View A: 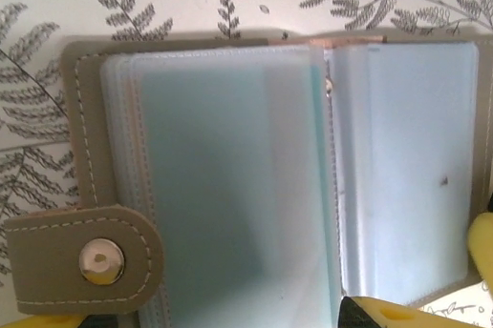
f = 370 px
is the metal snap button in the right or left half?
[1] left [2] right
1
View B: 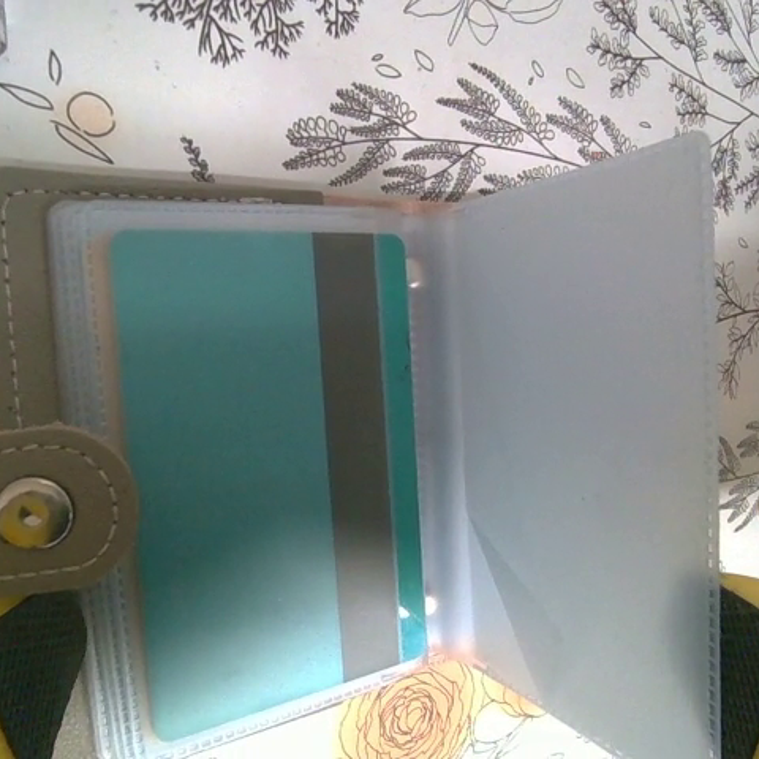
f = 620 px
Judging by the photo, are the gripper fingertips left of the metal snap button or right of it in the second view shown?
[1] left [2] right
2
